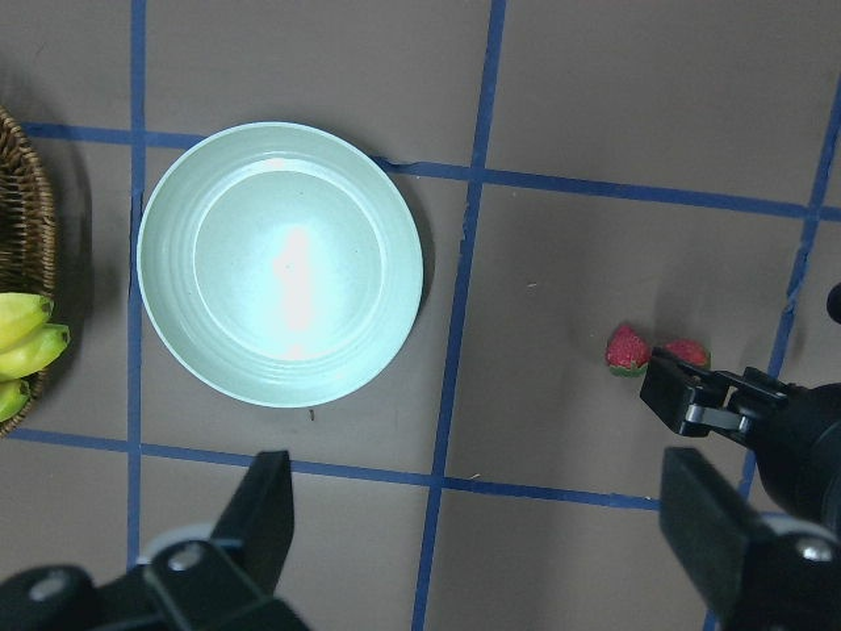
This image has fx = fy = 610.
**Question:** find the forward offset of the red strawberry at (628, 354) from the fingertips along the approach axis
(in mm) Number only.
**Answer:** 273

**Question:** To center the gripper on the pale mint plate at (281, 262), go left or right?
**Answer:** left

**Question:** How much lateral travel brings the tool tip in line with the red strawberry at (628, 354)? (in mm) Number only. Use signs: + is right.
**Answer:** +121

